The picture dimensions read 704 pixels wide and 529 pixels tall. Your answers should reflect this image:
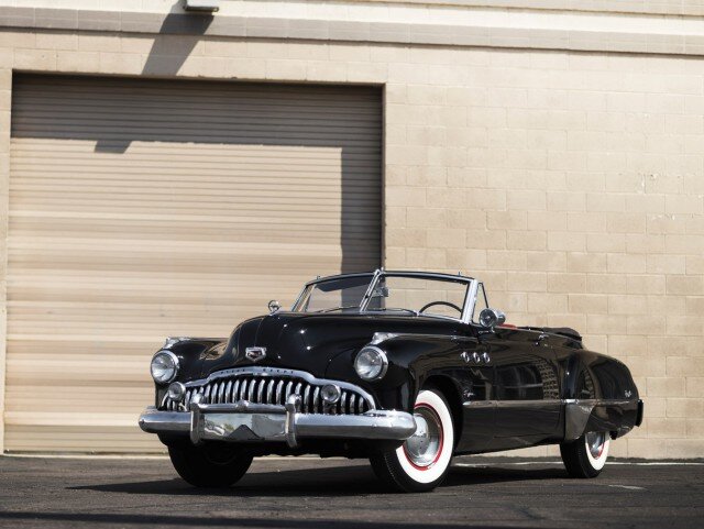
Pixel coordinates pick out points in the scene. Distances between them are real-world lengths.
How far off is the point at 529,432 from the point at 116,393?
7.36 metres

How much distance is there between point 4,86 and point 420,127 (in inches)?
169

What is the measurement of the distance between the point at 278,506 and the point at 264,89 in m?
10.1

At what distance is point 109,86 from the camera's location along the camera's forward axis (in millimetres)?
18765

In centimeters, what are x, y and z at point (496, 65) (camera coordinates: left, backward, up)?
(-153, -1893, 210)

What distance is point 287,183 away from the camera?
18.9 m

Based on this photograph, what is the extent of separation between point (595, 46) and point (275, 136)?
3.54 meters

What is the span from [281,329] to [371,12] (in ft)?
28.6

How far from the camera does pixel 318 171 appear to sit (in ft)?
62.1

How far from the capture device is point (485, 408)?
11.2 meters

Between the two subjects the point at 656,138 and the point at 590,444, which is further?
the point at 656,138

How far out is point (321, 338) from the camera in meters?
10.6

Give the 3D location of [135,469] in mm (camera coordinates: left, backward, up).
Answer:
(1804, -14978, -1707)

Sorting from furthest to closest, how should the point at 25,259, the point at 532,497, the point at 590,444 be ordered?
the point at 25,259 → the point at 590,444 → the point at 532,497

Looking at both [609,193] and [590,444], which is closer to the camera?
[590,444]

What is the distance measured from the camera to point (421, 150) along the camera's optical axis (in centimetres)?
1869

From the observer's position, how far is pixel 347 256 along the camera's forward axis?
1885cm

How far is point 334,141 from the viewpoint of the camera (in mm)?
18979

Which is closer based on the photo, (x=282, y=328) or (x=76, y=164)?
(x=282, y=328)

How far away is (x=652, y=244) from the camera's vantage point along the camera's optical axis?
18.9m

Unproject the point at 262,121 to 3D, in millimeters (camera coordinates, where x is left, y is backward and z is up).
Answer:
(947, -18957, 1510)

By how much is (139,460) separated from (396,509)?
331 inches

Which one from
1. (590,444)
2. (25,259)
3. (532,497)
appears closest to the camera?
(532,497)
